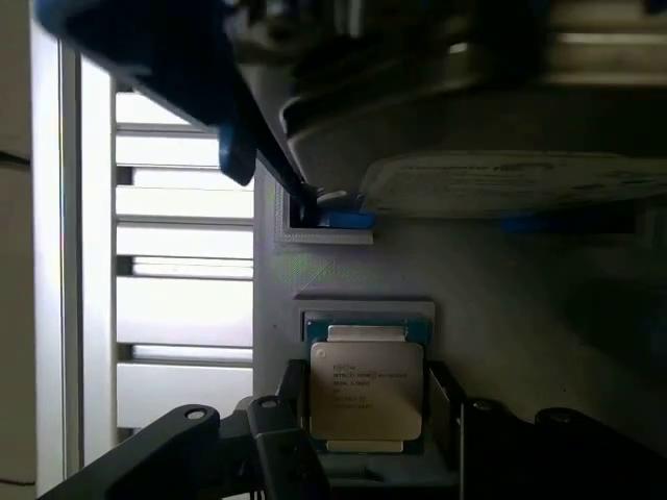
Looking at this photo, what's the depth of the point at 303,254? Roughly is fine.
From the viewpoint of this photo, the point at 303,254 is 17 cm away.
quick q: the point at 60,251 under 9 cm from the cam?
no
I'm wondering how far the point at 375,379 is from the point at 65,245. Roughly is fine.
Between the point at 65,245 and the point at 375,379, the distance is 15 cm.
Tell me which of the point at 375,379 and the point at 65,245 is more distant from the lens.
Comparing the point at 375,379 with the point at 65,245, the object at greater depth is the point at 65,245.
